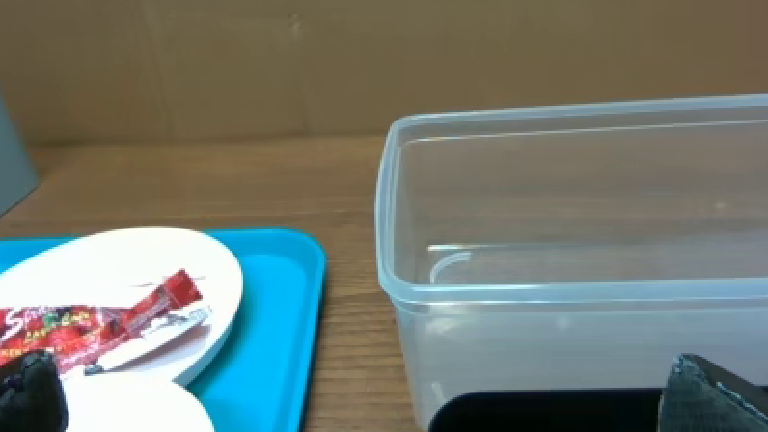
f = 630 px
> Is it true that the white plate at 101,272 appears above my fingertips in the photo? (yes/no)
Yes.
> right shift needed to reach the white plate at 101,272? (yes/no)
No.
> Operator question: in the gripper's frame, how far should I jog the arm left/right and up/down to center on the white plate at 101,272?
Left: 180 mm; down: 181 mm.
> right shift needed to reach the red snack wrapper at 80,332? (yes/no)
No.
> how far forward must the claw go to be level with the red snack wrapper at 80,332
214 mm.
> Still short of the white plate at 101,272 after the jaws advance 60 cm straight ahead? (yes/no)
No.
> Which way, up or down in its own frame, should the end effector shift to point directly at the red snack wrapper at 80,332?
Down.
